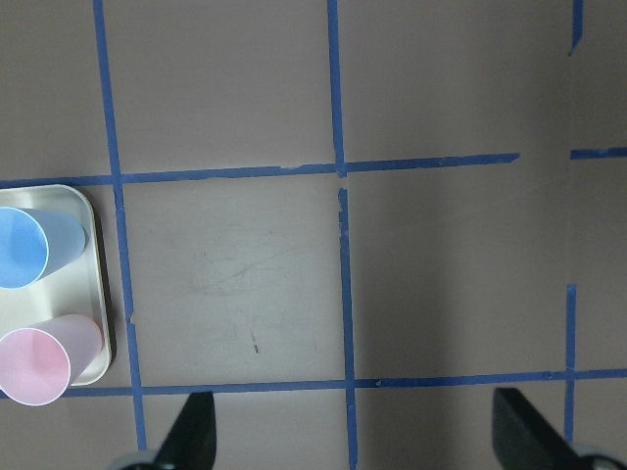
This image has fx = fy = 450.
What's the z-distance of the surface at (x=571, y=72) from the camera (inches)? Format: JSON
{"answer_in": 18.0}
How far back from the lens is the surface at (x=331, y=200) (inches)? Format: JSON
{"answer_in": 18.9}
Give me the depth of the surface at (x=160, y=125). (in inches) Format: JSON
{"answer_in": 18.7}
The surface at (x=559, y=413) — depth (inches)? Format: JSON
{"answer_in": 19.7}
